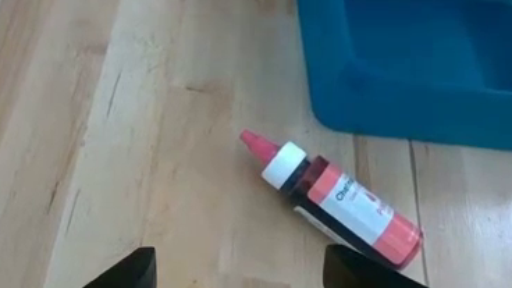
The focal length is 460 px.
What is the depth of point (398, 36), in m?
0.37
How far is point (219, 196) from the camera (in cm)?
27.2
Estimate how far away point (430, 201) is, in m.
0.30
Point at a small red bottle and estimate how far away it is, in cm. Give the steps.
Position in the image: (338, 205)
Edges: (241, 133), (411, 259)
Span in the image = √((411 − 241)² + (259 − 133)²) = 212 px
Physical span ≈ 11.8 cm
Depth = focal length × physical span / span in the image = 460 × 11.8 / 212 = 25.6 cm
